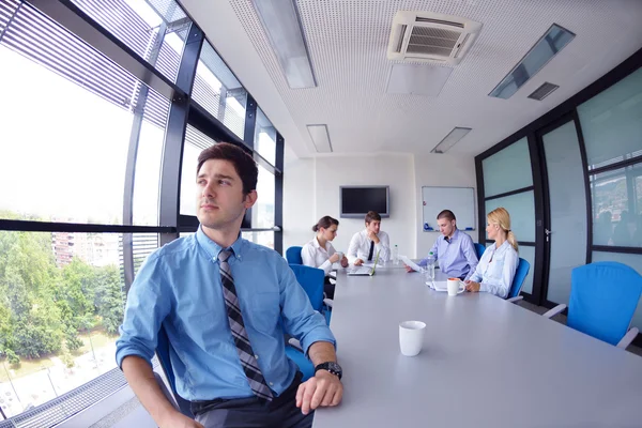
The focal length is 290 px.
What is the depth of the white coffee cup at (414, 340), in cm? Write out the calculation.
Opposite edges: (412, 320), (412, 356)
Actual size ≈ 13.1 cm
Size in the image = 356 - 320 = 36 px
Distance from the camera = focal length × actual size / size in the image = 290 × 13.1 / 36 = 105.5 cm
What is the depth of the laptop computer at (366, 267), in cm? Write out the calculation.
Opposite edges: (347, 273), (380, 257)
Actual size ≈ 38.3 cm
Size in the image = √((380 - 347)² + (273 - 257)²) = 37 px
Distance from the camera = focal length × actual size / size in the image = 290 × 38.3 / 37 = 300.2 cm
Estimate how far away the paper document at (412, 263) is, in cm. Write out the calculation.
Opposite edges: (399, 255), (421, 271)
Actual size ≈ 28.9 cm
Size in the image = √((421 - 399)² + (271 - 255)²) = 27 px
Distance from the camera = focal length × actual size / size in the image = 290 × 28.9 / 27 = 310.4 cm
